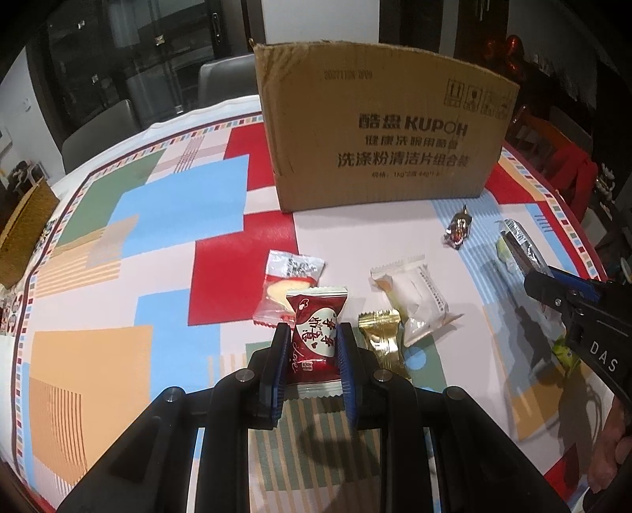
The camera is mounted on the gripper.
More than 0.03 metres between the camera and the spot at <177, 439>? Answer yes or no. Yes.
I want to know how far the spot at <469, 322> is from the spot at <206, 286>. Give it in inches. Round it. Approx. 9 inches.
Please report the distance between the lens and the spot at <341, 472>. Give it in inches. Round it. Approx. 4 inches.
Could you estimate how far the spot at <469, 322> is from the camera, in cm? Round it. Approx. 16 centimetres.
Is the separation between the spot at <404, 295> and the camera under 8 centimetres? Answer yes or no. No.
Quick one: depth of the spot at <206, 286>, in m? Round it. Approx. 0.19 metres.
